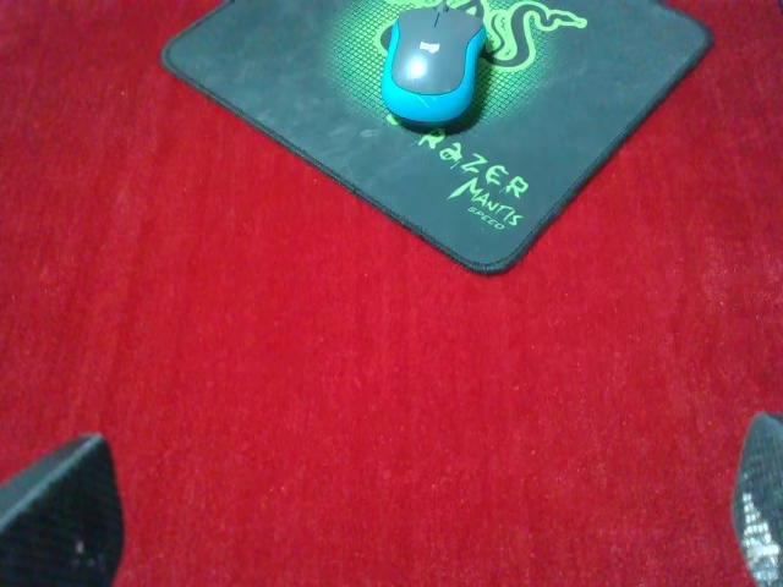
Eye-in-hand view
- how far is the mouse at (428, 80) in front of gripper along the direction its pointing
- approx. 33.7 centimetres
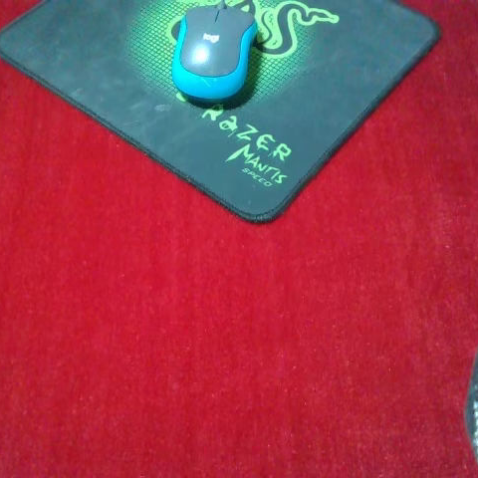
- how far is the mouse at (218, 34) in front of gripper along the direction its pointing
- approx. 35.1 centimetres
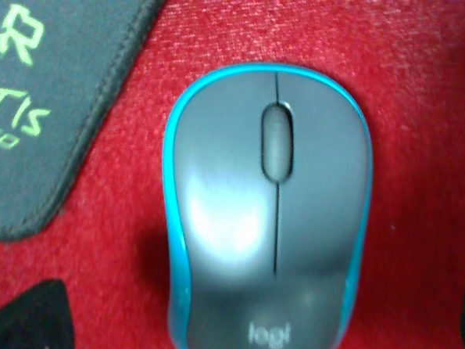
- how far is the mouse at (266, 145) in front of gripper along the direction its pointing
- approx. 0.5 centimetres
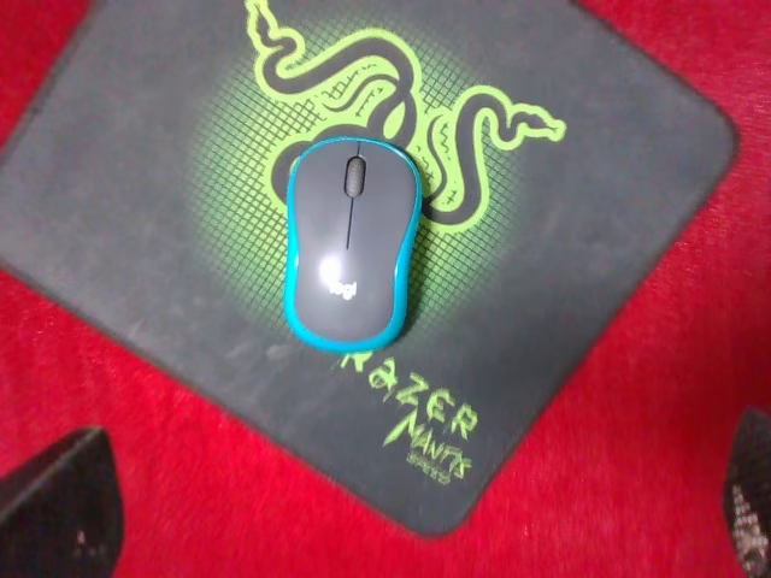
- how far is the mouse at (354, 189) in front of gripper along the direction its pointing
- approx. 19.6 centimetres
